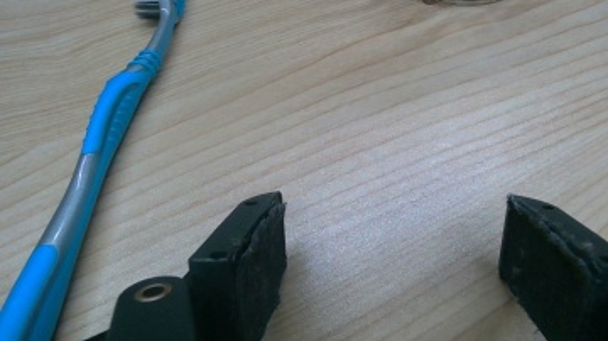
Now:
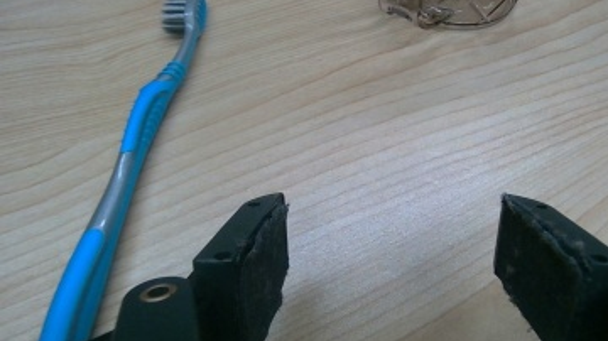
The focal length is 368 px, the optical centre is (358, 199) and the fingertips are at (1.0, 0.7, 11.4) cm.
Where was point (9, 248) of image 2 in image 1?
out of view
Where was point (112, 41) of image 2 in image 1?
[82, 31]
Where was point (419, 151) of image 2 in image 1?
[425, 142]
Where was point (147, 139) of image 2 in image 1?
[114, 138]
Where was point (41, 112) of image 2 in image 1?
[1, 111]
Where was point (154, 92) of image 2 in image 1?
[122, 84]
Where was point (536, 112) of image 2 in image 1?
[558, 94]
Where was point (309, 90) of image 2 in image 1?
[299, 77]
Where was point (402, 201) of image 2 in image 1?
[407, 202]
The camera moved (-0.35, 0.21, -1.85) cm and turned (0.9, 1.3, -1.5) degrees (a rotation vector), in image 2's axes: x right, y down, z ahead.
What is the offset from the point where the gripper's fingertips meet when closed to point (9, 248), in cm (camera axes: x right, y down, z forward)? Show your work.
In image 1: out of view, so can't triangulate
Depth by eye ≈ 12.0 cm
Right of the camera = (x − centre x) × depth ÷ focal length = (9 − 358) × 12.0 ÷ 368 = -11.4 cm
Down from the camera = (y − centre y) × depth ÷ focal length = (248 − 199) × 12.0 ÷ 368 = 1.6 cm
From the fingertips = (right, down, depth) − fingertips = (-11.4, 1.6, 12.0) − (1.0, 0.7, 11.4) = (-12.4, 0.9, 0.6) cm
Between the fingers? no
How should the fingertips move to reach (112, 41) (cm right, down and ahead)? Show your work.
In image 1: (82, 31)
Lens distortion: small
With the camera's turn undone = (82, 31) rotated by (-0.9, -1.3, 1.5) degrees = (75, 28)
Parallax in x = 75 − 112 = -37 px
Pixels from centre = 75 − 358 = -283 px
Depth = (focal length × move right − pixels from centre × move ahead) ÷ parallax = (368 × (-0.35) − (-283) × (-1.85)) ÷ (-37) = (-128.8 − 523.55) ÷ (-37) = -652.35 ÷ (-37) = 17.6 cm
Right of the camera ≈ -11.9 cm
Down from the camera ≈ -7.7 cm
From the fingertips = (right, down, depth) − fingertips = (-11.9, -7.7, 17.6) − (1.0, 0.7, 11.4) = (-12.9, -8.4, 6.2) cm
Between the fingers? no
